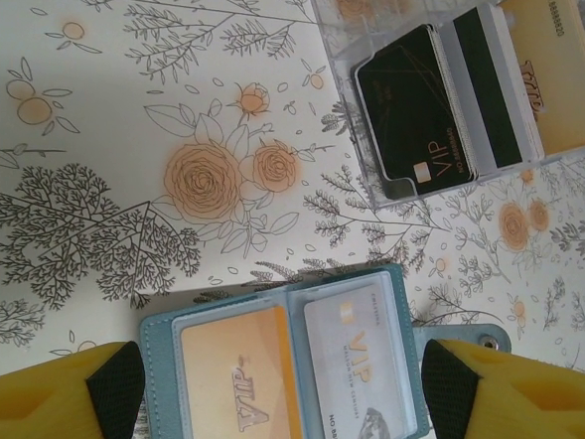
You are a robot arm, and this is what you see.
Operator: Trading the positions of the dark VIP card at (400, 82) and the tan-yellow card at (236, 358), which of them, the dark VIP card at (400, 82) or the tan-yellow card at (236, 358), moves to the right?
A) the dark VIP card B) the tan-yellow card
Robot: B
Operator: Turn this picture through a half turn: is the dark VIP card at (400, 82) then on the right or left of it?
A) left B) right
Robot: A
